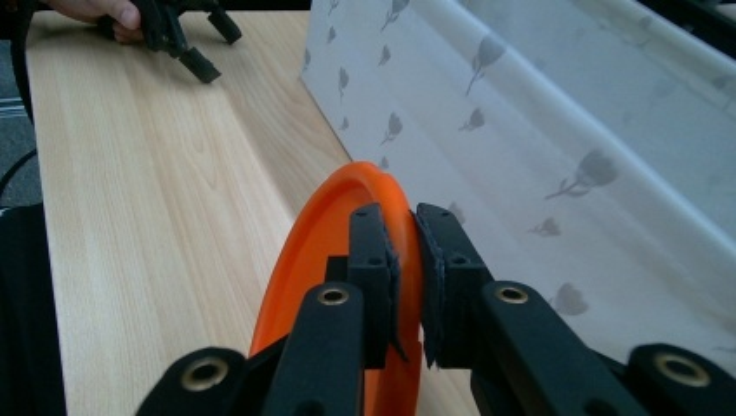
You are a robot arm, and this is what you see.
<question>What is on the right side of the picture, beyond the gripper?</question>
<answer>It is a container covered in white fabric with a grey flower pattern.</answer>
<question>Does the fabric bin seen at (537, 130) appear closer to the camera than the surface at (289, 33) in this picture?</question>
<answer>yes</answer>
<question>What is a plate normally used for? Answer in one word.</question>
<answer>Eating</answer>
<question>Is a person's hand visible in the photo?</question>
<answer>Yes, at the top left.</answer>
